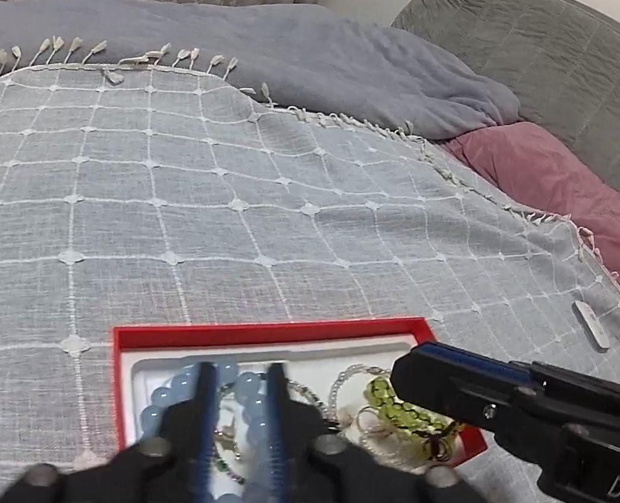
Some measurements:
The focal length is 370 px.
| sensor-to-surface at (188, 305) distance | 23 centimeters |
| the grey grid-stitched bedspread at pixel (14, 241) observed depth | 20 centimeters |
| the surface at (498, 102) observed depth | 87 centimeters |
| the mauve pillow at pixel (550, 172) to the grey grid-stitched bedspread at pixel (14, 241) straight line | 93 centimeters |
